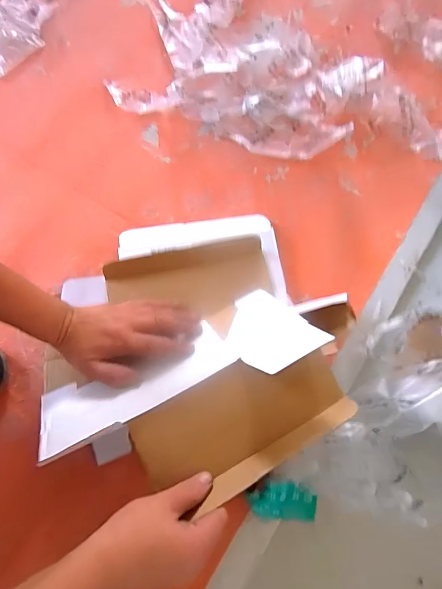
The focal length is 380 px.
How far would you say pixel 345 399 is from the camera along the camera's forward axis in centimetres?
42.3

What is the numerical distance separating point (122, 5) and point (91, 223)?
1.503 ft

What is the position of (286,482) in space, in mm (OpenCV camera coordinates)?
(74, 214, 467)

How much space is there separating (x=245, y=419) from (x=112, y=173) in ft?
1.31

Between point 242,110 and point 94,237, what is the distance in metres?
0.30

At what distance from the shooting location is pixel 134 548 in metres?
0.31

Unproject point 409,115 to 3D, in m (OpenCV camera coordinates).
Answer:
(0.290, -0.284, 0.582)

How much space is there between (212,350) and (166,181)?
0.28m

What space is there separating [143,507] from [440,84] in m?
0.76

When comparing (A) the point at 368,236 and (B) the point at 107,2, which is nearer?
(A) the point at 368,236

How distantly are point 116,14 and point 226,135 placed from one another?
13.63 inches

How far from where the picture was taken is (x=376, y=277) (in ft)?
1.80

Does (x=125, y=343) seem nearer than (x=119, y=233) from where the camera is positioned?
Yes

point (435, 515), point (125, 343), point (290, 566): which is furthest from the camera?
point (290, 566)

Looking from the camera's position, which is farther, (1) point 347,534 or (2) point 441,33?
(2) point 441,33

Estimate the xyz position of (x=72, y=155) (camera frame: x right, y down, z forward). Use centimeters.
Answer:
(-23.2, -21.9, 55.3)

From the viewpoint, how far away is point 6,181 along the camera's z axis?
0.54 metres

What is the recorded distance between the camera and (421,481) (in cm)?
49.0

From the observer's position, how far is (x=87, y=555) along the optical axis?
30.3 cm

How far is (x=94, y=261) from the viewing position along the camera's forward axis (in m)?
0.51

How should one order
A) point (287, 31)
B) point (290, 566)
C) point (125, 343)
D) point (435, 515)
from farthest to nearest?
point (287, 31) → point (290, 566) → point (435, 515) → point (125, 343)

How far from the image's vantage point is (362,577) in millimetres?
511

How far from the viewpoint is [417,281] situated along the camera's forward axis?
1.818 feet
